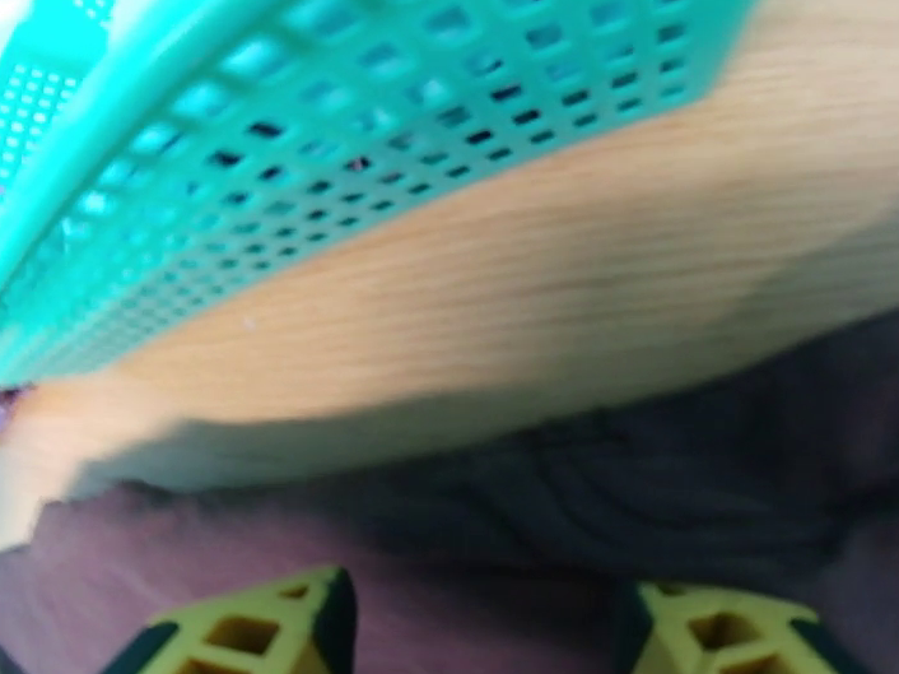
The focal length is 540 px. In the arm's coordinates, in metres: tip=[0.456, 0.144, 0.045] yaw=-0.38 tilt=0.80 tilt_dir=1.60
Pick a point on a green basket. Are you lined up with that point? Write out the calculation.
Green basket: pixel (322, 79)
Going straight down, the gripper lands at: (543, 561)
Error right in the picture ≈ -0.003 m
Error up in the picture ≈ 0.073 m
Picture right, in the arm's axes = (cos(yaw), sin(yaw)) = (cos(-0.38), sin(-0.38)) = (0.929, -0.371)
Picture up, in the arm's axes = (-sin(yaw), cos(yaw)) = (0.371, 0.929)
Move = error right × picture right + error up × picture up = -0.003 × (0.929, -0.371) + 0.073 × (0.371, 0.929) = (0.024, 0.069) m
New position = tip + move = (0.456, 0.144) + (0.024, 0.069) = (0.480, 0.213) m
Distance to move = √(0.024² + 0.069²) = 0.073 m
Lined up (within 0.02 m)? 0.073 ≥ 0.02, so no
